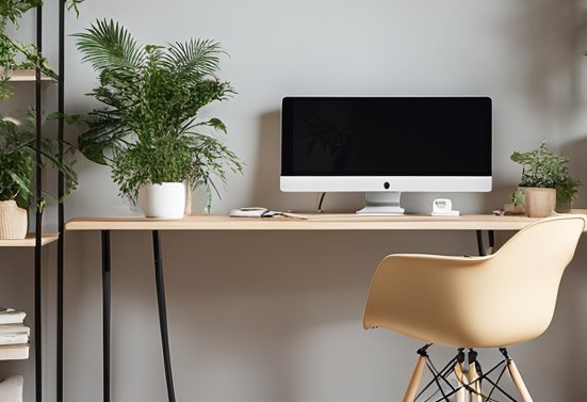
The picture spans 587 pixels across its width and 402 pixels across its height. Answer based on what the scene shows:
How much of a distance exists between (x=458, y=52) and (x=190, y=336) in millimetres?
1446

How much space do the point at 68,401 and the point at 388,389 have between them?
1.18 m

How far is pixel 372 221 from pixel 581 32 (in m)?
1.11

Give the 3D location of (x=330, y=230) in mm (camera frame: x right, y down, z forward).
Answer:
(138, 108, 4047)

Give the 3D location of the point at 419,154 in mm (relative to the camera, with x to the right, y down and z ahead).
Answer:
(444, -165, 3860)

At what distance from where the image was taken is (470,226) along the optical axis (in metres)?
3.61

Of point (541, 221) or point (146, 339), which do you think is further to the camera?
point (146, 339)

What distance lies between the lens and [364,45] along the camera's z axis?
4.03 metres

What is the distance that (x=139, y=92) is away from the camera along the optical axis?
12.6 ft

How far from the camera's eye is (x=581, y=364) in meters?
4.10

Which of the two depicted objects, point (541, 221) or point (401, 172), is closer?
point (541, 221)

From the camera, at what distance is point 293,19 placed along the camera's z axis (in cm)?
404

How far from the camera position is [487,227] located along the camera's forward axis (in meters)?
3.58

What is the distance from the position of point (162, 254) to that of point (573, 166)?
156 cm

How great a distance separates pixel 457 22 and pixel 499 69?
0.23 metres

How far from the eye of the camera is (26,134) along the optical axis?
3.97 meters

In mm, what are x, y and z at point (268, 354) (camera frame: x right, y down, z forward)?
(-88, 564, 4141)

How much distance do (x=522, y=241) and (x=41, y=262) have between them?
5.81ft

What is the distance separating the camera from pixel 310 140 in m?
3.90

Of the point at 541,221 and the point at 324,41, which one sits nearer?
the point at 541,221

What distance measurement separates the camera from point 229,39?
13.3 ft
